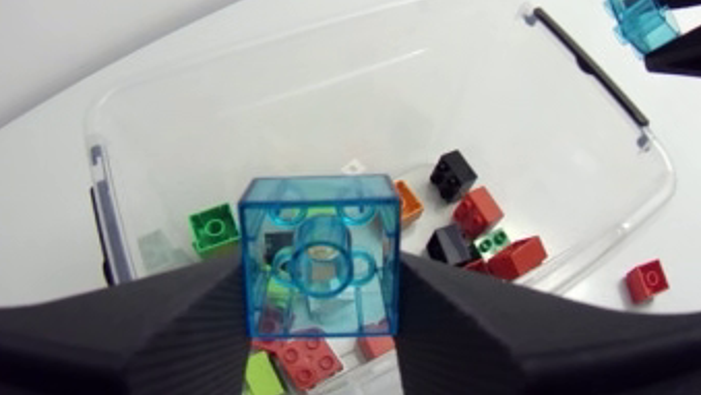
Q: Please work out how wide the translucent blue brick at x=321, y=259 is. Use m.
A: 0.030 m
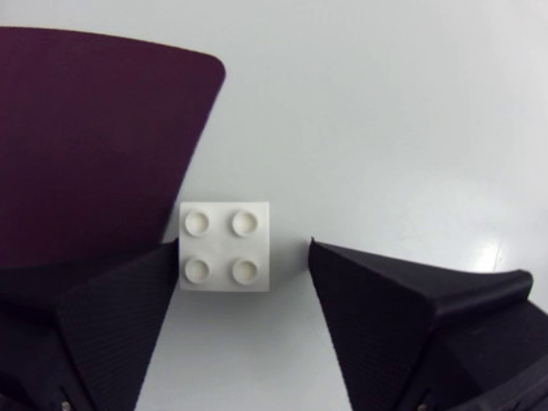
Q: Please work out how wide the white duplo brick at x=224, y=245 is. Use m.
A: 0.032 m
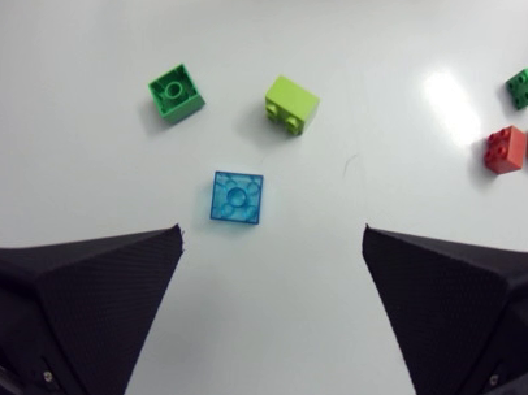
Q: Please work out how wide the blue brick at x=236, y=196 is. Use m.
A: 0.031 m
